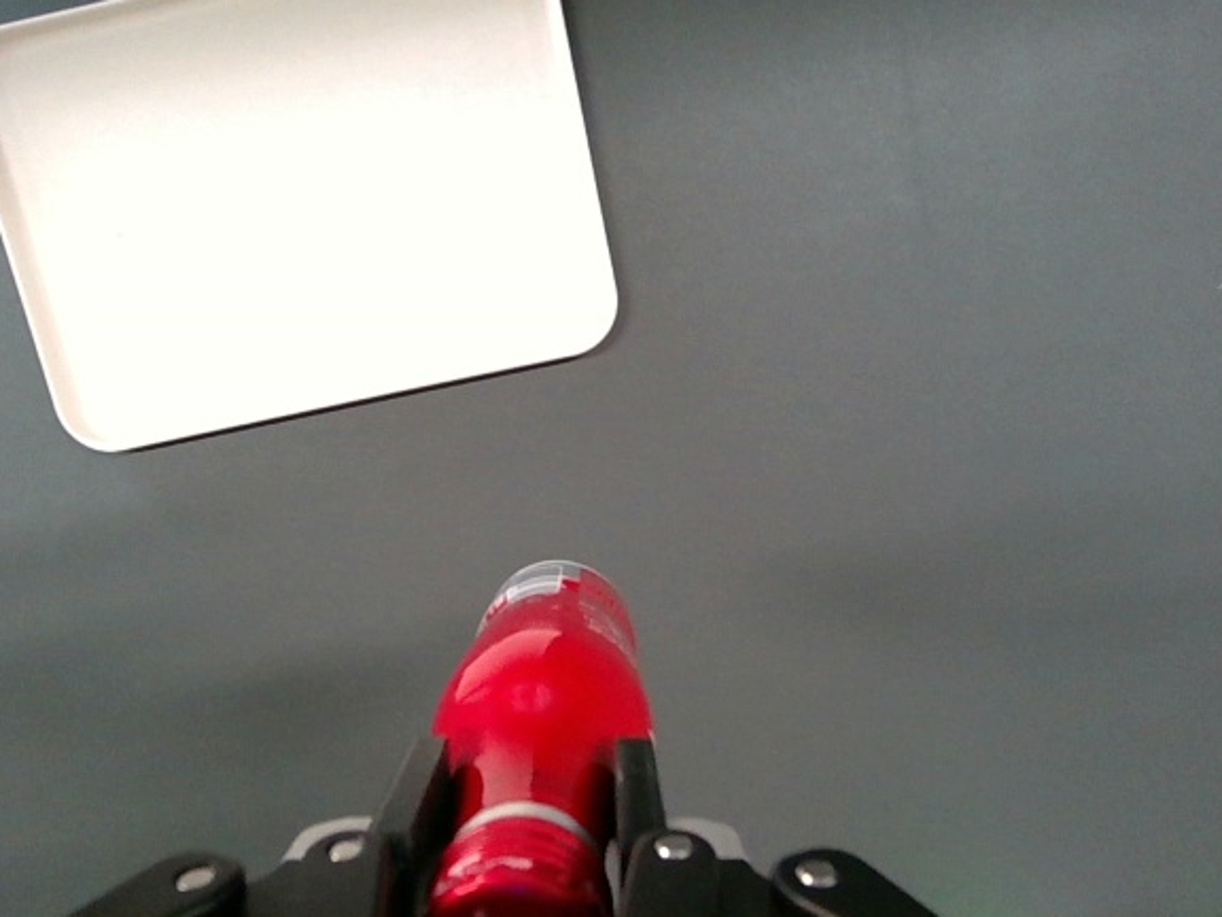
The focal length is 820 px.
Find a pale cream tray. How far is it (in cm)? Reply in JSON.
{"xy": [276, 204], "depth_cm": 52.1}
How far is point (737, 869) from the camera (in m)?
0.106
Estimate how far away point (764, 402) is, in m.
0.543
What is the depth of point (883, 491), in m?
0.552
